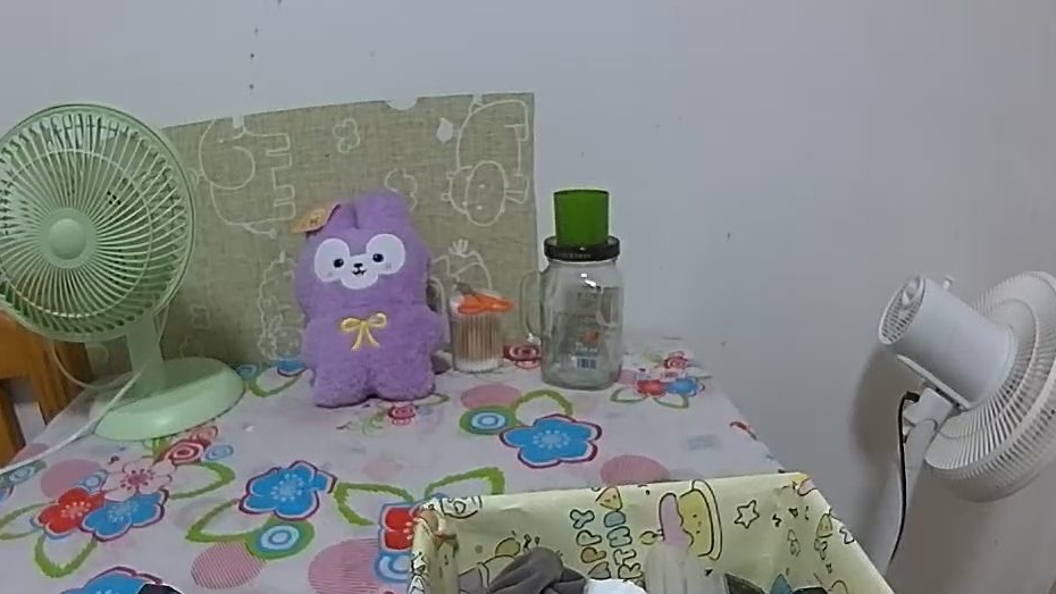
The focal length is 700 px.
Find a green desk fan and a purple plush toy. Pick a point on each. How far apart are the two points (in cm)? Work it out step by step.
Green desk fan: at (80, 198), depth ≈ 49.7 cm
Purple plush toy: at (363, 265), depth ≈ 67.0 cm
Offset across the image ≈ 22.2 cm
Depth offset = 67.0 - 49.7 = 17.3 cm
Distance = sqrt(offset across the image^2 + depth offset^2) = sqrt(22.2^2 + 17.3^2) = 28.1 cm
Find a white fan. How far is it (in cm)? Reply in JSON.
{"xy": [1007, 367], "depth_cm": 63.0}
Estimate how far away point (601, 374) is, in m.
0.671
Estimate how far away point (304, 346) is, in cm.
67.3
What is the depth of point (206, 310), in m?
0.774
